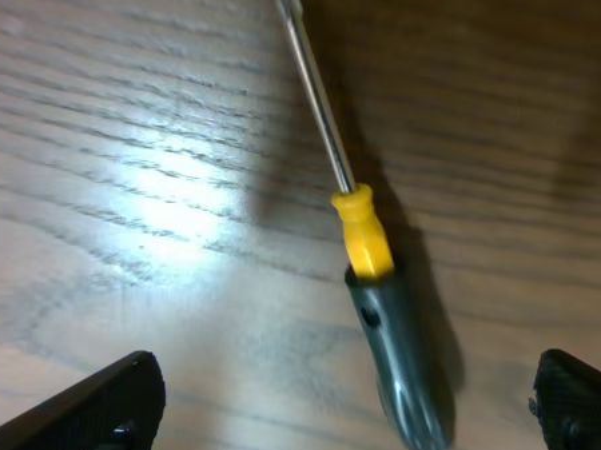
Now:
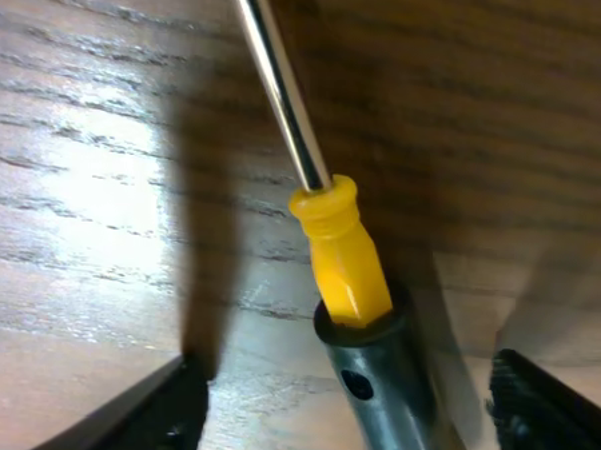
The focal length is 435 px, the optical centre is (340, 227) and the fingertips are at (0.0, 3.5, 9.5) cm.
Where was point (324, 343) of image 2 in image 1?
[349, 288]
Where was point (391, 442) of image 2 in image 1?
[393, 359]
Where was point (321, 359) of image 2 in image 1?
[348, 311]
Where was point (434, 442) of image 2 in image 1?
[422, 362]
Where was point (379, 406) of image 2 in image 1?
[385, 332]
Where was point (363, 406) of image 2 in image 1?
[374, 335]
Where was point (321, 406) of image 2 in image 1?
[347, 350]
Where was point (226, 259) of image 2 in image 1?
[288, 239]
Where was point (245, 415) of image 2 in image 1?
[292, 357]
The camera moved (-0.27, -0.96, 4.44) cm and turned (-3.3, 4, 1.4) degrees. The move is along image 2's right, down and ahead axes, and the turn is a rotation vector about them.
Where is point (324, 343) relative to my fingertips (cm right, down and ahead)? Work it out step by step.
Match in image 1: (349, 288)
Lens distortion: small
Corrected for the turn = (349, 288) rotated by (3.3, -4, -1.4) degrees = (320, 263)
Disparity in y = 263 − 343 = -80 px
Pixels from centre = 263 − 227 = 36 px
Depth = (focal length × move down − pixels from centre × move ahead) / disparity = (435 × (-0.96) − 36 × 4.44) / (-80) = (-417.6 − 159.84) / (-80) = -577.44 / (-80) = 7.2 cm
Right of the camera = (x − centre x) × depth / focal length = (324 − 340) × 7.2 / 435 = -0.3 cm
Down from the camera = (y − centre y) × depth / focal length = (343 − 227) × 7.2 / 435 = 1.9 cm
From the fingertips = (right, down, depth) − fingertips = (-0.3, 1.9, 7.2) − (0.0, 3.5, 9.5) = (-0.3, -1.6, -2.3) cm
Between the fingers? no
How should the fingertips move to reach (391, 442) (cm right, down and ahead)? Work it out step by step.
Match in image 1: (393, 359)
Lens distortion: small
Corrected for the turn = (393, 359) rotated by (3.3, -4, -1.4) degrees = (365, 330)
Disparity in y = 330 − 442 = -112 px
Pixels from centre = 330 − 227 = 103 px
Depth = (focal length × move down − pixels from centre × move ahead) / disparity = (435 × (-0.96) − 103 × 4.44) / (-112) = (-417.6 − 457.32) / (-112) = -874.92 / (-112) = 7.8 cm
Right of the camera = (x − centre x) × depth / focal length = (391 − 340) × 7.8 / 435 = 0.9 cm
Down from the camera = (y − centre y) × depth / focal length = (442 − 227) × 7.8 / 435 = 3.9 cm
From the fingertips = (right, down, depth) − fingertips = (0.9, 3.9, 7.8) − (0.0, 3.5, 9.5) = (0.9, 0.4, -1.7) cm
Between the fingers? yes
